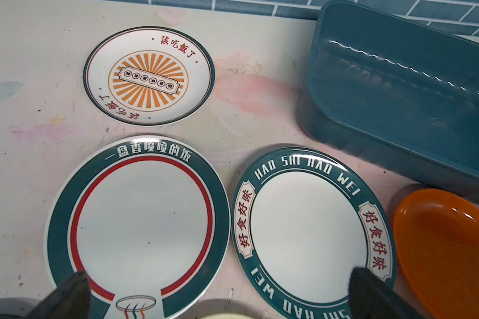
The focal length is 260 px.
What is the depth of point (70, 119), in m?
0.342
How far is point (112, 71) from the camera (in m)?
0.385
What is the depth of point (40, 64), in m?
0.382
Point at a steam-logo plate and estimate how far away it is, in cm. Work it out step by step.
Position in the image: (137, 229)
Opposite edges: (80, 167), (199, 296)
Span in pixels = sqrt((199 - 80)^2 + (296 - 167)^2) = 176 px
Real span ≈ 17.9 cm
Distance from the camera = focal length * real span / span in pixels = 260 * 17.9 / 176 = 26.4 cm
